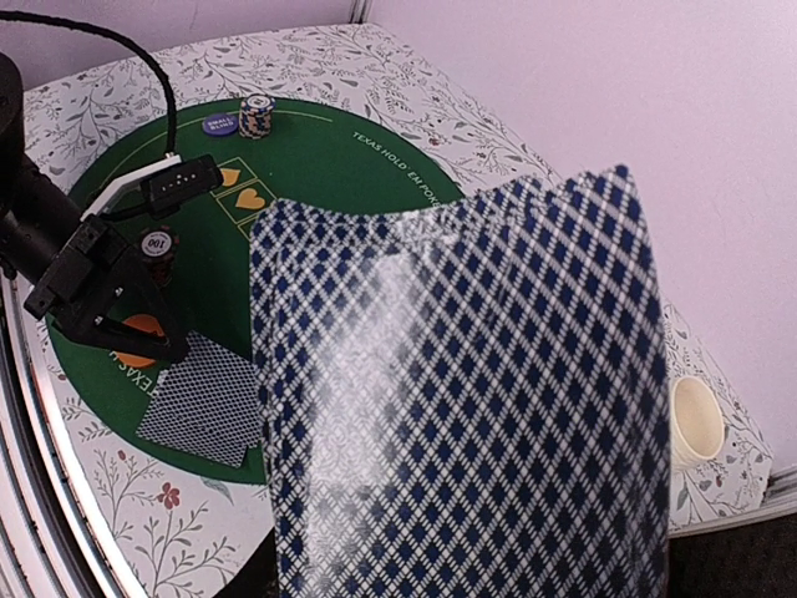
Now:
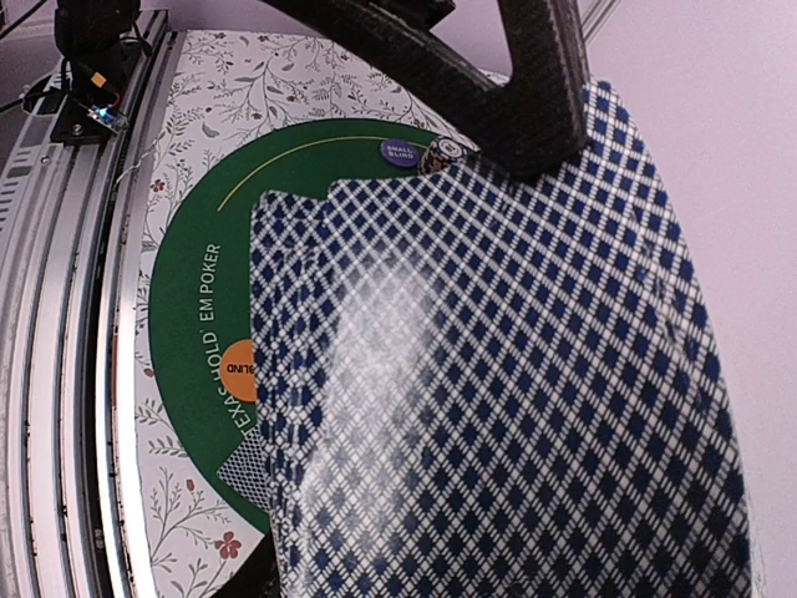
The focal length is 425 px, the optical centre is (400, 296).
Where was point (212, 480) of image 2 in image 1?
[137, 443]
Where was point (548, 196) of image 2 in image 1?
moved
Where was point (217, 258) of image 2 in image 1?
hidden
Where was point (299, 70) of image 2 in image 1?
[119, 91]
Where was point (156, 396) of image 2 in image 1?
[73, 393]
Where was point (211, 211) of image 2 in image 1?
hidden
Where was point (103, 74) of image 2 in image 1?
out of view
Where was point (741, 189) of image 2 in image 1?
[553, 40]
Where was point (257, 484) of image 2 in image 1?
[172, 431]
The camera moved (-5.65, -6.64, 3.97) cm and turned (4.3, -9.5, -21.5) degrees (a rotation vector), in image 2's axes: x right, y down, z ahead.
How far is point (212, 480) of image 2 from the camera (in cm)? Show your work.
Same point in image 1: (137, 443)
Lens distortion: too large to triangulate
Estimated depth ≈ 25.3 cm
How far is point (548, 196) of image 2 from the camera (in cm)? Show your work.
Same point in image 1: it moved, so can't triangulate
Estimated depth ≈ 6.5 cm
